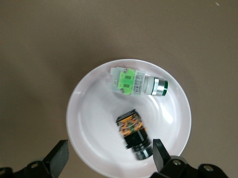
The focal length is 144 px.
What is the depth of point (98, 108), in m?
0.23
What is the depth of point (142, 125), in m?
0.21
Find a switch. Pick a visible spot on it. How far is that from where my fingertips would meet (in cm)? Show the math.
Where the fingertips would meet: pixel (110, 141), depth ≈ 16.4 cm
Switch: pixel (132, 133), depth ≈ 20.3 cm
Ahead = object depth - fingertip depth = 20.3 - 16.4 = 3.9 cm
Right of the fingertips ≈ 2.9 cm
Down from the fingertips ≈ 0.3 cm
Distance = √(ahead² + right² + down²) = √(3.9² + 2.9² + 0.3²) = 4.9 cm
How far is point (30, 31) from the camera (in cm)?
23.1
